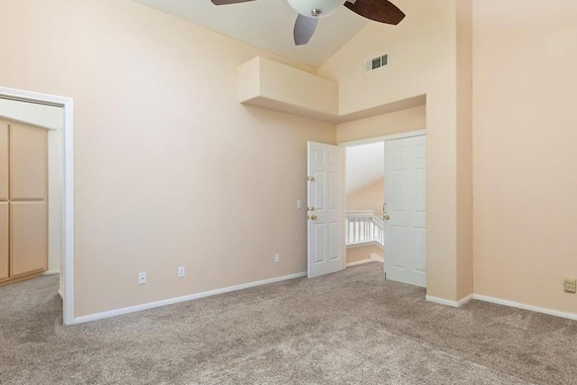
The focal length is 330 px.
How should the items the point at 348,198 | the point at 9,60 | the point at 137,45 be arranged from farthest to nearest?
1. the point at 348,198
2. the point at 137,45
3. the point at 9,60

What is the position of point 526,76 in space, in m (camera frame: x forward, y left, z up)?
(3.49, -2.53, 1.23)

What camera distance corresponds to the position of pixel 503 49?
3.65 meters

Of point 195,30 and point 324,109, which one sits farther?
point 324,109

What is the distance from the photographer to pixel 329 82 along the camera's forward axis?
4.84m

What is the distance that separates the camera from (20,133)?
4.98 m

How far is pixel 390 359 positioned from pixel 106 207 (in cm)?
297

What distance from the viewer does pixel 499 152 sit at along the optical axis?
3683mm

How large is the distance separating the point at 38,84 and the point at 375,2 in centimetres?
298

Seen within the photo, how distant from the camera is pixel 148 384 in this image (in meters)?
2.11

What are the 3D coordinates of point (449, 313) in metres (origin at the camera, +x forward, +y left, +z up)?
(3.40, -1.68, -1.26)

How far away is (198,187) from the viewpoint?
400 centimetres

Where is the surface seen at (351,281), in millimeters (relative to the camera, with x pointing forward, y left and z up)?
(4689, -907, -1274)

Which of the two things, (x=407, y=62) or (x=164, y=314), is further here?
(x=407, y=62)

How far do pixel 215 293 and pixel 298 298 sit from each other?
104 centimetres

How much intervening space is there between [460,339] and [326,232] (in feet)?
8.70

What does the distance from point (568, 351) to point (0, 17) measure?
211 inches

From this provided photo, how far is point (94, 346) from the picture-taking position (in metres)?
2.66

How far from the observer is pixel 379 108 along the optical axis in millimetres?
4560

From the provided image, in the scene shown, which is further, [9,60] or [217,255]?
[217,255]

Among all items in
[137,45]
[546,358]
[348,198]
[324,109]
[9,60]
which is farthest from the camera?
[348,198]

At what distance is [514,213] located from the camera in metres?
3.58

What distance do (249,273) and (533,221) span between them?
133 inches
